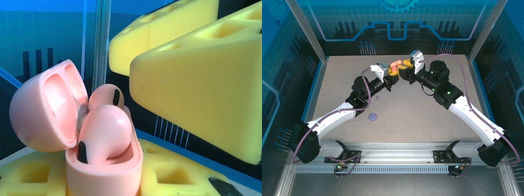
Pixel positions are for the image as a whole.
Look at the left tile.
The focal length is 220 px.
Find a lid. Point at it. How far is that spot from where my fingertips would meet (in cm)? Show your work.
Where the fingertips would meet: pixel (103, 152), depth ≈ 9.3 cm
Lid: pixel (46, 112), depth ≈ 6.1 cm
Ahead = object depth − fingertip depth = 6.1 − 9.3 = -3.2 cm
Right of the fingertips ≈ -1.6 cm
Down from the fingertips ≈ -2.3 cm
Distance = √(ahead² + right² + down²) = √((-3.2)² + (-1.6)² + (-2.3)²) = 4.3 cm
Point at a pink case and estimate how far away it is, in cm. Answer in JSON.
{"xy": [101, 179], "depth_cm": 5.2}
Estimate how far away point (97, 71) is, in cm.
85.2
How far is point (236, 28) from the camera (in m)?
0.061
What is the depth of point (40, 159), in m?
0.073
